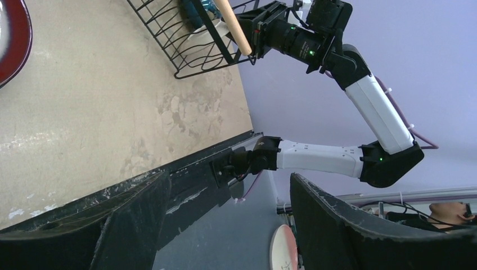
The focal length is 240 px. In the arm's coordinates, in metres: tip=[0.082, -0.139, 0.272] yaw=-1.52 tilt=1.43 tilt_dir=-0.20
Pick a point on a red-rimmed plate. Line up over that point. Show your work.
Red-rimmed plate: at (15, 22)
Going straight down, the gripper lands at: (21, 209)
Gap right in the picture: about -0.082 m
Gap up in the picture: about 0.187 m
Picture right, in the arm's axes = (cos(yaw), sin(yaw)) = (cos(-1.52), sin(-1.52)) = (0.051, -0.999)
Picture up, in the arm's axes = (-sin(yaw), cos(yaw)) = (0.999, 0.051)
Move = gap right * picture right + gap up * picture up = -0.082 * (0.051, -0.999) + 0.187 * (0.999, 0.051) = (0.183, 0.091) m
Goal = tip + move = (0.082, -0.139) + (0.183, 0.091) = (0.265, -0.048) m
Length of the move = sqrt(0.183^2 + 0.091^2) = 0.204 m
Lined up already (within 0.02 m)? 0.204 >= 0.02, so no
